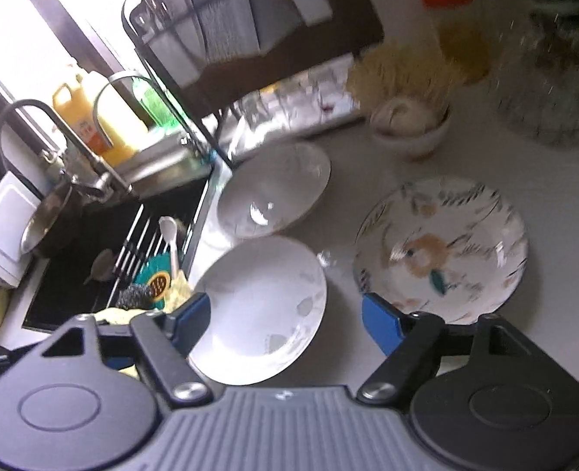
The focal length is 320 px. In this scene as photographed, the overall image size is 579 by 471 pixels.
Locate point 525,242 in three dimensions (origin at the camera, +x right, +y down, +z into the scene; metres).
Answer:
(0.223, 0.010, 0.243)

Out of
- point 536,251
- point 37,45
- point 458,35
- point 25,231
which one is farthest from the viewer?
point 25,231

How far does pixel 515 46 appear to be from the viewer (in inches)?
10.55

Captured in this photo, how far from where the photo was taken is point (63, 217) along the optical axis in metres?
0.754

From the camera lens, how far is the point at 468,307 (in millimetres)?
264

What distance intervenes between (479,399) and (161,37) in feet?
1.704

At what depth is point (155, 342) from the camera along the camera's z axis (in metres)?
0.074

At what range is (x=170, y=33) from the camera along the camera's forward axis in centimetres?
38.0

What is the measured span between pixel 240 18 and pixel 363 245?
35.2 cm

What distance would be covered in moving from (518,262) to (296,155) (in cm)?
35.9

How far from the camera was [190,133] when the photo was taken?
62.3 centimetres

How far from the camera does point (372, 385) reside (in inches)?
2.29

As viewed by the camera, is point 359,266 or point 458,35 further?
point 458,35

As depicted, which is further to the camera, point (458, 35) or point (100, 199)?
point (100, 199)

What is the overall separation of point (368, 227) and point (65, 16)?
91.7cm

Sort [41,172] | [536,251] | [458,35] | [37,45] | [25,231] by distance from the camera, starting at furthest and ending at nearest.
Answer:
1. [41,172]
2. [25,231]
3. [37,45]
4. [458,35]
5. [536,251]

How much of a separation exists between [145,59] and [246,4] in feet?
0.594

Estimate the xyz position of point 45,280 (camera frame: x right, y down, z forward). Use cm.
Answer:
(-74.2, 14.9, 76.4)

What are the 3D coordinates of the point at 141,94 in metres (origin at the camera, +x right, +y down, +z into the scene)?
(-0.369, -0.348, 0.680)

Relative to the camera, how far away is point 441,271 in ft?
0.989

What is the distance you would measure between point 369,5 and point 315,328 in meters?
0.488

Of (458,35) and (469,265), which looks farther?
(458,35)

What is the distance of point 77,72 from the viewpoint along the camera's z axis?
632mm
